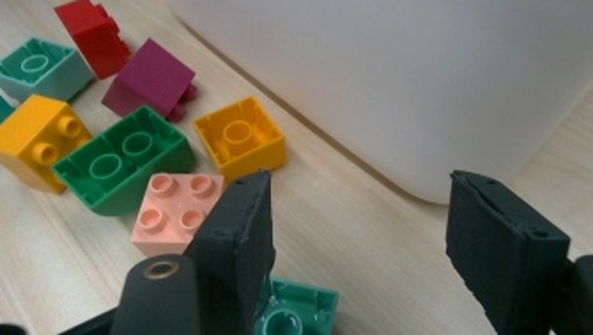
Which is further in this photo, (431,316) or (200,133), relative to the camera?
(200,133)

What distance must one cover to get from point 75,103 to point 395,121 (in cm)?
18.1

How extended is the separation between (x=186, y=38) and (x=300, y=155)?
0.122m

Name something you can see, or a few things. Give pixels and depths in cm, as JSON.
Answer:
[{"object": "orange hollow brick", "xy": [239, 135], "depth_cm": 18.4}, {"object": "upturned teal brick", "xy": [284, 328], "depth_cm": 13.3}, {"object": "yellow-orange brick", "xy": [36, 139], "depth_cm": 17.0}, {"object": "pink brick", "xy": [176, 210], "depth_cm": 15.7}]

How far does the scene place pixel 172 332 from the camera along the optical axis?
0.178ft

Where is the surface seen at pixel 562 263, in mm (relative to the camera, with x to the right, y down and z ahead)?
(48, 17, 65)

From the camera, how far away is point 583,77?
104 mm

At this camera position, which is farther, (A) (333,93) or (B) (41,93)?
(B) (41,93)

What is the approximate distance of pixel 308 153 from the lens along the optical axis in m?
0.194

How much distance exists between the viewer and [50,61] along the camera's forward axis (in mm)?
215

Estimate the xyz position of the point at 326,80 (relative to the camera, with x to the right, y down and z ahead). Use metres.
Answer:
(0.013, -0.036, 0.160)

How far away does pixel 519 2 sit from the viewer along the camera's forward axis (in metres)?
0.090

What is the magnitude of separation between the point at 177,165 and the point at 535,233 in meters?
0.149

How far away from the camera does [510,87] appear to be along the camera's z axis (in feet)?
0.353

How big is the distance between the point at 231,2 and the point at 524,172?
0.533ft

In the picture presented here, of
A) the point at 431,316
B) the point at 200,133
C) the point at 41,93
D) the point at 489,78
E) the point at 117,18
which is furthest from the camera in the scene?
the point at 117,18

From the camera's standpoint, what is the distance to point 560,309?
6.6 centimetres

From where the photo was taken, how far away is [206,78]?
0.756 feet
